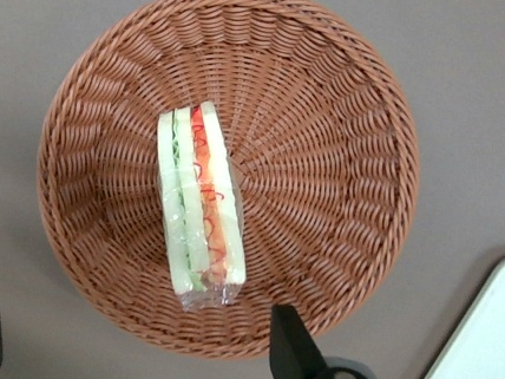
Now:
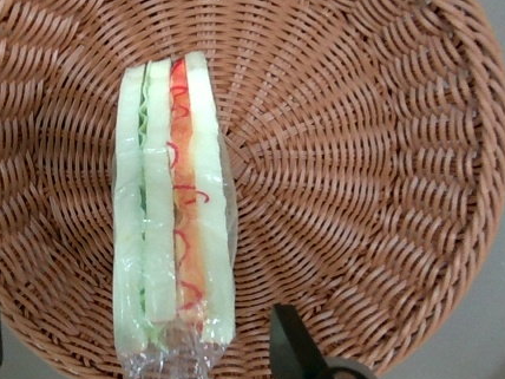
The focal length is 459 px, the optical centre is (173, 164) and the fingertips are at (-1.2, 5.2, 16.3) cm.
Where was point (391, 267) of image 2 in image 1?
[350, 242]
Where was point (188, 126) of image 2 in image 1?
[206, 152]
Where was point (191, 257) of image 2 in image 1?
[216, 232]
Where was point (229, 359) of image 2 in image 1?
[241, 316]
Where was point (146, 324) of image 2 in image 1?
[192, 273]
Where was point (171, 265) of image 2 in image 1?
[204, 237]
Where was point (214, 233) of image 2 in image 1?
[229, 217]
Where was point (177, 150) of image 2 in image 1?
[201, 167]
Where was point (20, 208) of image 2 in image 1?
[87, 215]
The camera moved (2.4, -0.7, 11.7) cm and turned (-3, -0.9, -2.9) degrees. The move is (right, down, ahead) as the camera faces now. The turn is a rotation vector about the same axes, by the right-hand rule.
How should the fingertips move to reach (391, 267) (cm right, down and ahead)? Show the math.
Same point in image 1: (350, 242)
Lens distortion: small
Without the rotation = (350, 242) rotated by (3, 0.9, 2.9) degrees = (353, 227)
Disparity in y = 227 − 267 = -40 px
Pixels from centre = 227 − 164 = 63 px
Depth = (focal length × move down − pixels from centre × move ahead) ÷ disparity = (459 × (-0.7) − 63 × 11.7) ÷ (-40) = (-321.3 − 737.1) ÷ (-40) = -1058.4 ÷ (-40) = 26.5 cm
Right of the camera = (x − centre x) × depth ÷ focal length = (391 − 173) × 26.5 ÷ 459 = 12.6 cm
Down from the camera = (y − centre y) × depth ÷ focal length = (267 − 164) × 26.5 ÷ 459 = 5.9 cm
From the fingertips = (right, down, depth) − fingertips = (12.6, 5.9, 26.5) − (-1.2, 5.2, 16.3) = (13.8, 0.7, 10.2) cm
Is that point where the fingertips would close? no
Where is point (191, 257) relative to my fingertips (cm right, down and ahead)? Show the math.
Same point in image 1: (216, 232)
Lens distortion: small
Without the rotation = (216, 232) rotated by (3, 0.9, 2.9) degrees = (220, 210)
Disparity in y = 210 − 257 = -47 px
Pixels from centre = 210 − 164 = 46 px
Depth = (focal length × move down − pixels from centre × move ahead) ÷ disparity = (459 × (-0.7) − 46 × 11.7) ÷ (-47) = (-321.3 − 538.2) ÷ (-47) = -859.5 ÷ (-47) = 18.3 cm
Right of the camera = (x − centre x) × depth ÷ focal length = (191 − 173) × 18.3 ÷ 459 = 0.7 cm
Down from the camera = (y − centre y) × depth ÷ focal length = (257 − 164) × 18.3 ÷ 459 = 3.7 cm
From the fingertips = (right, down, depth) − fingertips = (0.7, 3.7, 18.3) − (-1.2, 5.2, 16.3) = (1.9, -1.5, 2.0) cm
Is that point where the fingertips would close? no
